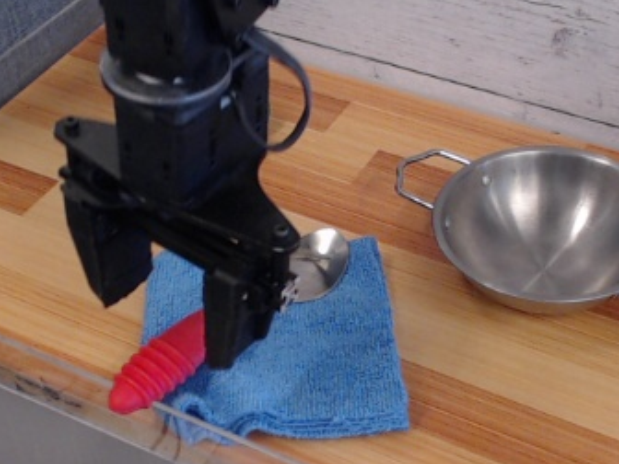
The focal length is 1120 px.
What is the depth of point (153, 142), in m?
0.35
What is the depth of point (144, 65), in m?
0.33
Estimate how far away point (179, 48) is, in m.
0.32
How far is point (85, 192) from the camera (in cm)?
38.7
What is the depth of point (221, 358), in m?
0.39
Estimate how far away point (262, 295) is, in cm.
37.0
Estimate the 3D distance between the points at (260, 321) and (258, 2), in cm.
11.7
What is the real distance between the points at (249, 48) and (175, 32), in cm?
3.8
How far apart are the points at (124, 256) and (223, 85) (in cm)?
10.1
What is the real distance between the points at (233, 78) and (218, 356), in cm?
9.9
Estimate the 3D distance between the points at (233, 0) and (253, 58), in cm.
3.5
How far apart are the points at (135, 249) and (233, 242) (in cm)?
5.8
